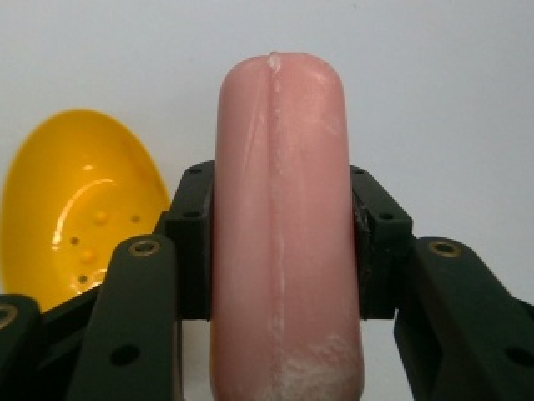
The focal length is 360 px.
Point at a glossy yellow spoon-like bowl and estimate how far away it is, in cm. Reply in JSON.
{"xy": [75, 218], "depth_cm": 18.3}
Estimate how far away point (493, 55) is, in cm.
30.2
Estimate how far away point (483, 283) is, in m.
0.065
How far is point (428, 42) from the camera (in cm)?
30.3
